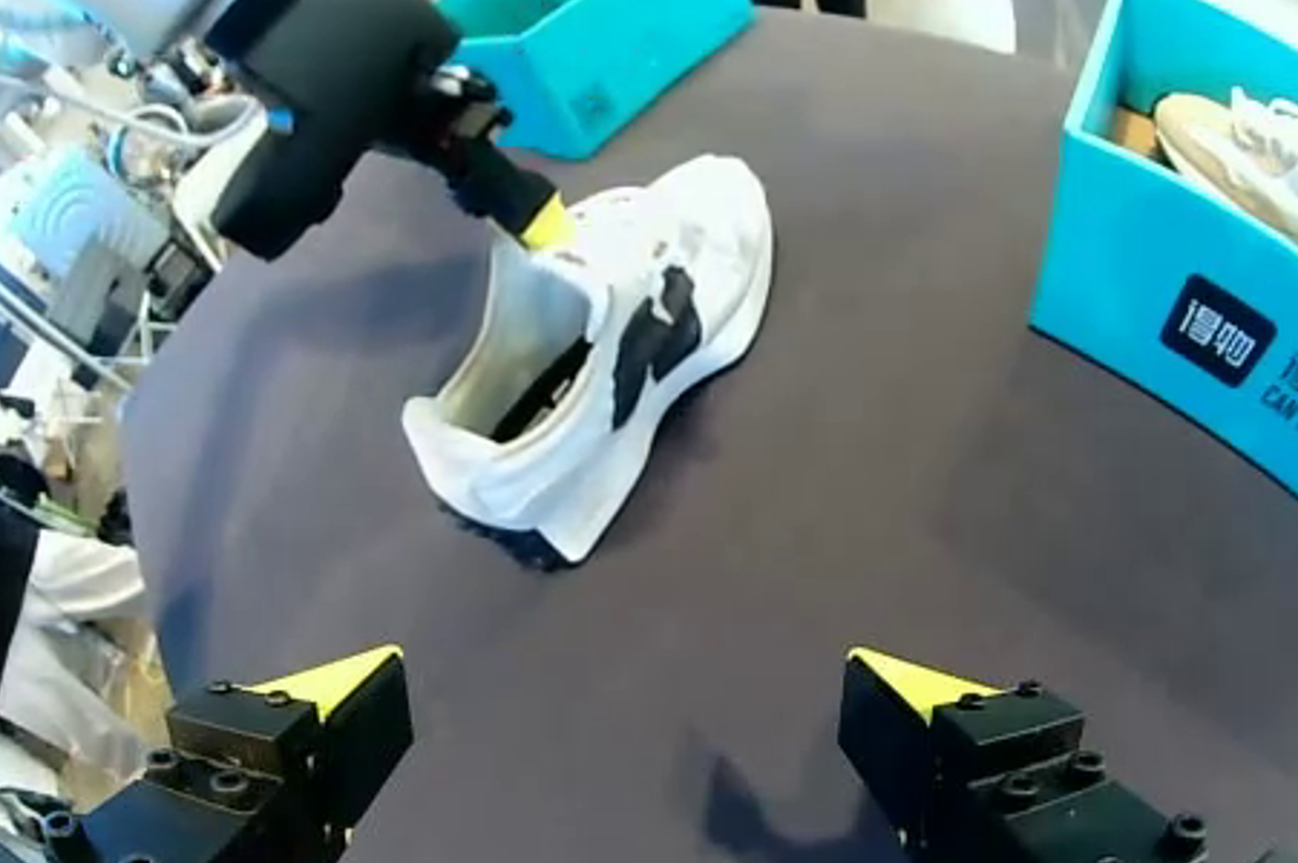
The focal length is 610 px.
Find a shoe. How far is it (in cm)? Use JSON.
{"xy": [602, 323], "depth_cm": 28.8}
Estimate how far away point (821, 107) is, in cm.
45.3
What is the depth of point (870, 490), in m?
0.297
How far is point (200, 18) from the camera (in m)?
0.121
